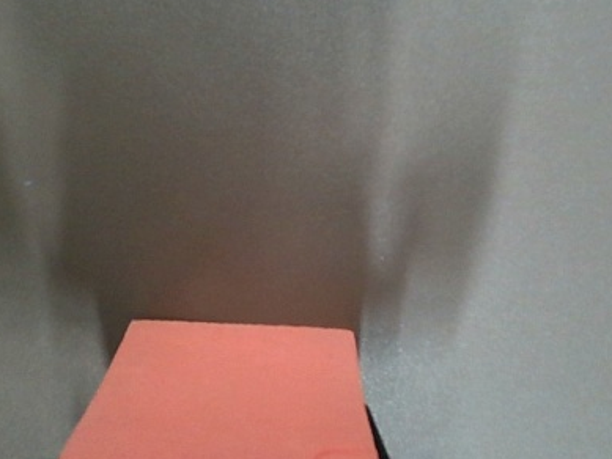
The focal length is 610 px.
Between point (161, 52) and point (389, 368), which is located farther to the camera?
point (389, 368)

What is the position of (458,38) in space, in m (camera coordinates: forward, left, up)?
(0.139, -0.034, 0.043)

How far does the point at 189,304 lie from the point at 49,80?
66 millimetres

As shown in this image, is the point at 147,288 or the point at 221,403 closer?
the point at 221,403

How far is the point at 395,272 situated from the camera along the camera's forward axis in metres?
0.157

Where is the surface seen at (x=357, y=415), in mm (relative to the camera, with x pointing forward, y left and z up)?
(128, -11, -39)

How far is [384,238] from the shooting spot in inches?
6.06

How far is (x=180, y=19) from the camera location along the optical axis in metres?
0.137

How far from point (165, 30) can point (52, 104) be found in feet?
0.109

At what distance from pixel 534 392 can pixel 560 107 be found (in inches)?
3.00

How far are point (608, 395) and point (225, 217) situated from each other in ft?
0.371

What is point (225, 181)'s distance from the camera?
0.149 metres

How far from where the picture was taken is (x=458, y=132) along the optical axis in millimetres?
146

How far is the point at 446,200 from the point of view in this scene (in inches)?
5.94

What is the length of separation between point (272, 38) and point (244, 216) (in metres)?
0.043

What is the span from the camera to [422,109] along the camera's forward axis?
0.144 metres

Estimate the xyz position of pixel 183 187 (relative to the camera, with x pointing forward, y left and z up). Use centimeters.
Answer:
(15.0, 3.1, 1.0)

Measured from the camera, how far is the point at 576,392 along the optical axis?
168mm

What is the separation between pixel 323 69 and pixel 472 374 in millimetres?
90

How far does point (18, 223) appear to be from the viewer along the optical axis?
0.153 meters
